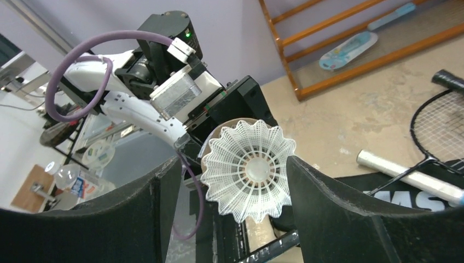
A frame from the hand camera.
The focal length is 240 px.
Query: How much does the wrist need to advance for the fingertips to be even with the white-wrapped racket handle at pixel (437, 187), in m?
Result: 0.087 m.
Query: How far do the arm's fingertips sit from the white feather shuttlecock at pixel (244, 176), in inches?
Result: About 0.8 in from the white feather shuttlecock at pixel (244, 176).
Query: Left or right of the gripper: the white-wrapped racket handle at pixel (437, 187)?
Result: Right, no doubt.
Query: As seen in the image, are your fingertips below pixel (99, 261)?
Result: No.
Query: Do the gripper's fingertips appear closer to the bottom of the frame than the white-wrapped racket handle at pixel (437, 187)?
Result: No.
